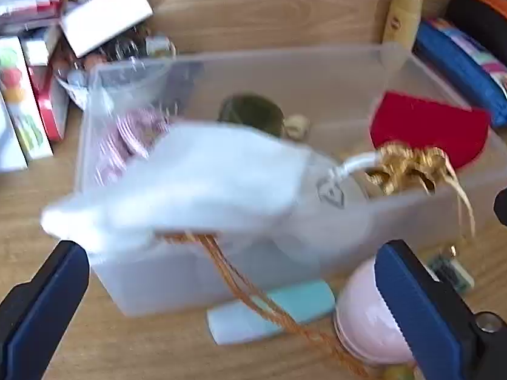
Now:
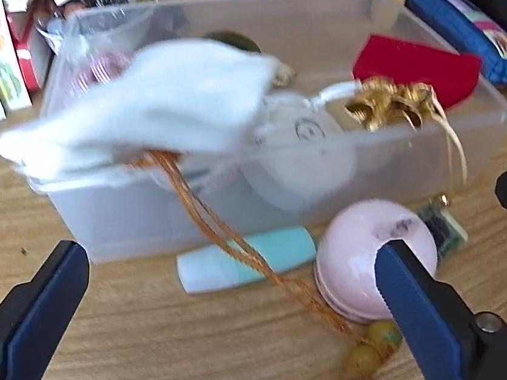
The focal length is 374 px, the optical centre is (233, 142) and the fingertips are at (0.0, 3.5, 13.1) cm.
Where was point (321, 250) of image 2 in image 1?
[341, 301]
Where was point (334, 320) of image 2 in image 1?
[353, 366]
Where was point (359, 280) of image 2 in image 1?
[375, 329]
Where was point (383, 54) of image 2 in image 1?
[398, 116]
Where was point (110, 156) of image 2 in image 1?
[153, 235]
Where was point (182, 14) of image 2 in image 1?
[200, 66]
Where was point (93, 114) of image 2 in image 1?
[140, 203]
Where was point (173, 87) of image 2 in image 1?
[214, 178]
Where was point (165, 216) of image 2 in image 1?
[193, 272]
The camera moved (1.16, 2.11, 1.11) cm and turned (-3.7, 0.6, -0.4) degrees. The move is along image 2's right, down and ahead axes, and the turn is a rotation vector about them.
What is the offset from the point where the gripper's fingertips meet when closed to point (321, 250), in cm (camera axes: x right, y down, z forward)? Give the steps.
Same point in image 1: (341, 301)
Lens distortion: too large to triangulate
Depth by eye: about 17.0 cm
Right of the camera: about 4.2 cm
Down from the camera: about 5.2 cm
Offset = (right, down, depth) - fingertips = (4.2, 5.2, 17.0) - (0.0, 3.5, 13.1) = (4.2, 1.7, 3.9) cm
Would closing now pinch that exact spot? no
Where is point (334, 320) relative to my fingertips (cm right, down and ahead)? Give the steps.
Same point in image 1: (353, 366)
Lens distortion: too large to triangulate
Depth by eye: about 16.6 cm
Right of the camera: about 5.1 cm
Down from the camera: about 8.9 cm
Offset = (right, down, depth) - fingertips = (5.1, 8.9, 16.6) - (0.0, 3.5, 13.1) = (5.1, 5.4, 3.5) cm
Would closing now pinch that exact spot? no
